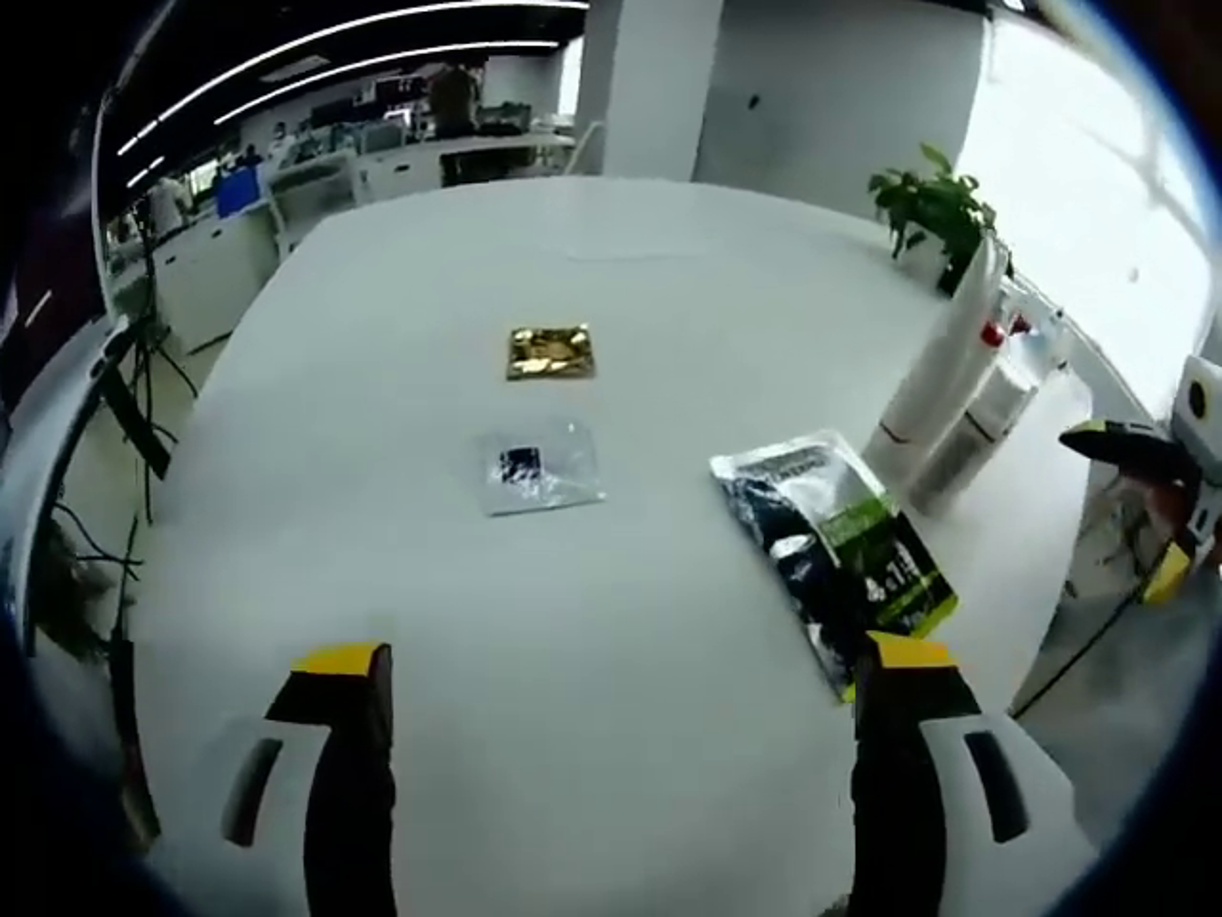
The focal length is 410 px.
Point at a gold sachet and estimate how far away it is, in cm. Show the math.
Pixel: (550, 352)
Endpoints: (508, 354), (592, 351)
Apparent span = sqrt((592 - 508)^2 + (354 - 351)^2) = 84 px
Physical span ≈ 6.6 cm
Depth = focal length * physical span / apparent span = 410 * 6.6 / 84 = 32.2 cm
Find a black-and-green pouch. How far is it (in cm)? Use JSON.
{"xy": [835, 545], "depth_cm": 20.6}
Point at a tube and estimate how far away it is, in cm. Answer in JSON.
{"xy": [942, 358], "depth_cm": 18.1}
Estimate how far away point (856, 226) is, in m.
1.008
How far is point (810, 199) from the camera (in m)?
2.227
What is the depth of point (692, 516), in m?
0.217
